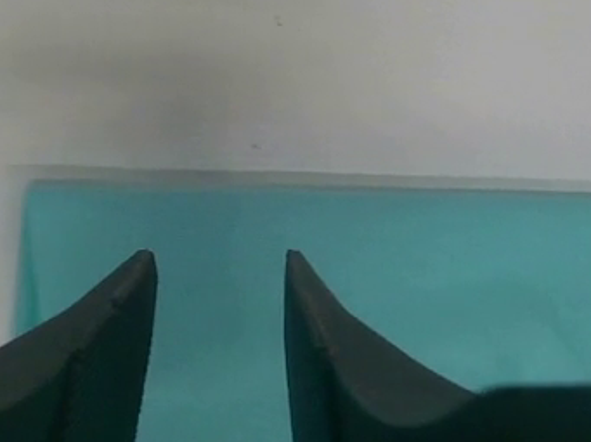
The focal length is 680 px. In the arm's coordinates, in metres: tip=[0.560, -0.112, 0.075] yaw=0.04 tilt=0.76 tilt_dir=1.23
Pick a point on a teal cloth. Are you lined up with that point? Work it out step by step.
Teal cloth: at (503, 286)
Spot straight below the gripper: (159, 207)
Error right in the image ≈ 0.127 m
Error up in the image ≈ -0.038 m
Image right, in the arm's axes = (cos(yaw), sin(yaw)) = (cos(0.04), sin(0.04)) = (0.999, 0.040)
Image up, in the arm's axes = (-sin(yaw), cos(yaw)) = (-0.040, 0.999)
Move = error right × image right + error up × image up = 0.127 × (0.999, 0.040) + (-0.038) × (-0.040, 0.999) = (0.128, -0.033) m
Target = tip + move = (0.560, -0.112) + (0.128, -0.033) = (0.688, -0.145) m
Distance to move = √(0.128² + (-0.033)²) = 0.132 m
Lined up (within 0.02 m)? 0.132 ≥ 0.02, so no
